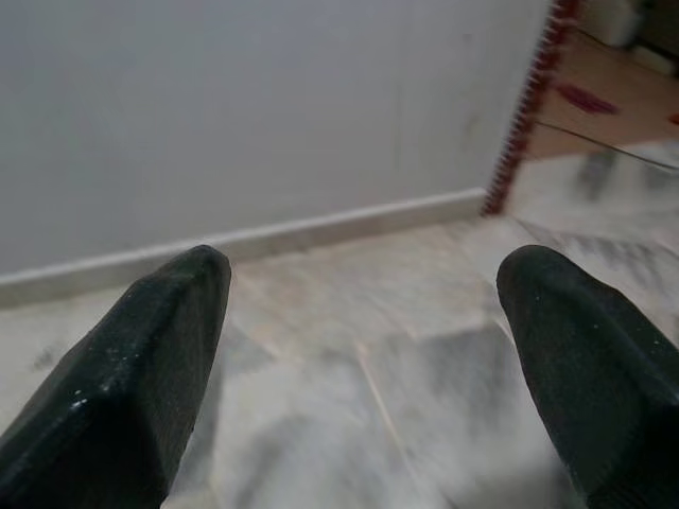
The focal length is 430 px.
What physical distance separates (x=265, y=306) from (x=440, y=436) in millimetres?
453

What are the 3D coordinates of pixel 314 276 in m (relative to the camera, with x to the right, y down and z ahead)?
(-0.062, 0.065, 1.040)

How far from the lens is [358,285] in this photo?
102.2 centimetres

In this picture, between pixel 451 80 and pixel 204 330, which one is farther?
pixel 451 80

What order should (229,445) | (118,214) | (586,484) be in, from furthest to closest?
(118,214), (229,445), (586,484)

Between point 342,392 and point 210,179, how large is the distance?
50.9 cm

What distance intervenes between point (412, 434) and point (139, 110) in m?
0.78

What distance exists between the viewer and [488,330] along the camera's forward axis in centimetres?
94.5

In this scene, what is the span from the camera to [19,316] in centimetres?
94.4

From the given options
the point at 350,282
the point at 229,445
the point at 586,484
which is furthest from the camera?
the point at 350,282

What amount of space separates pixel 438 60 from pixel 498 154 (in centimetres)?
31.9

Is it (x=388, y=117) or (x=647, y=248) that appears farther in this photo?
(x=647, y=248)

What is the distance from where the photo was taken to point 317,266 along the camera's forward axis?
1.06 m

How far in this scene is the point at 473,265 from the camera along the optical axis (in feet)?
3.53

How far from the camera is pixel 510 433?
0.80 metres

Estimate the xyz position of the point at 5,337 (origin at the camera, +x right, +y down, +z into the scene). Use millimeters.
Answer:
(-706, 188, 904)

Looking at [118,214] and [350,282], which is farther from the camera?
[350,282]

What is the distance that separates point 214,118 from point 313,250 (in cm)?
41.8

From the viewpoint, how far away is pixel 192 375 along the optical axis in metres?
0.08

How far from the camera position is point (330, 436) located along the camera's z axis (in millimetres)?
790

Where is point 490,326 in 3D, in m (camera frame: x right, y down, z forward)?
(0.334, 0.171, 0.952)

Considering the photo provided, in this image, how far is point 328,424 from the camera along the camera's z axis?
805 millimetres

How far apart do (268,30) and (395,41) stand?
23.7cm
